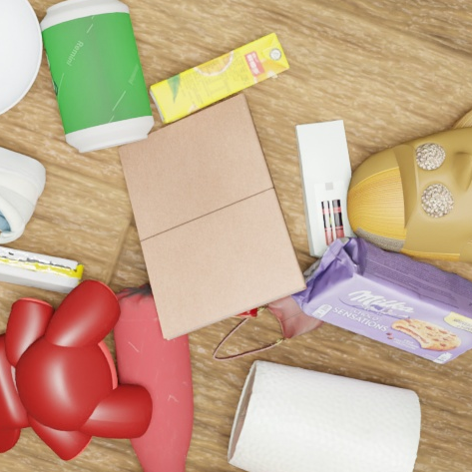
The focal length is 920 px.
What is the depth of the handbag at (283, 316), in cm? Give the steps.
Opposite edges: (213, 359), (310, 316)
True size ≈ 11.0 cm
Size in pixels = √((310 - 213)² + (359 - 316)²) = 106 px
Depth = focal length · true size / size in pixels = 920 · 11.0 / 106 = 95.5 cm
